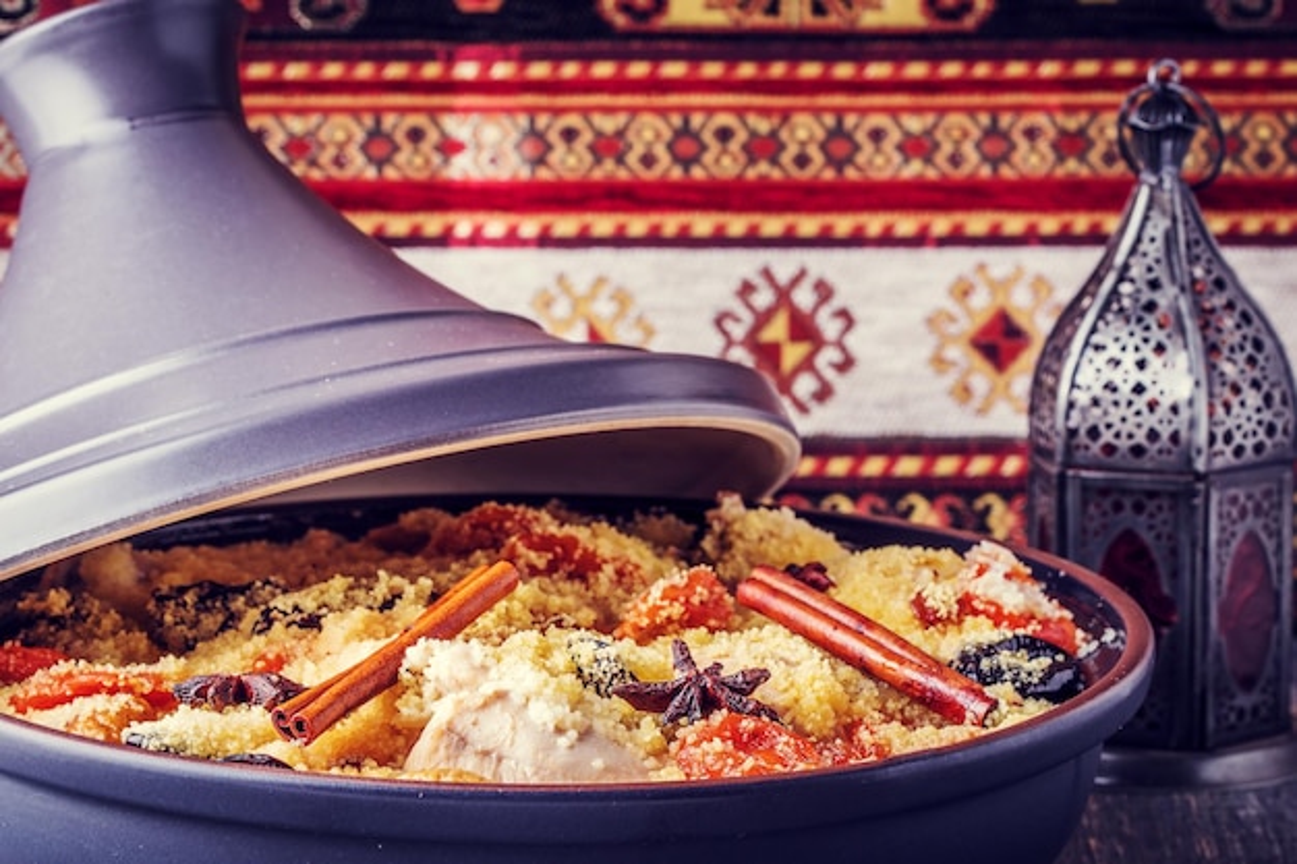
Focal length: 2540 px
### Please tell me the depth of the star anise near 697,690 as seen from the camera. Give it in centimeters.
60.4

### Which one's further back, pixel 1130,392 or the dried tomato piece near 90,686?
pixel 1130,392

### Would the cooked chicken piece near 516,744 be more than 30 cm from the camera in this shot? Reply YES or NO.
YES

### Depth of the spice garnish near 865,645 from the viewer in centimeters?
63.9

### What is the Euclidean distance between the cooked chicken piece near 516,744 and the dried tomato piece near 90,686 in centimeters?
12.3

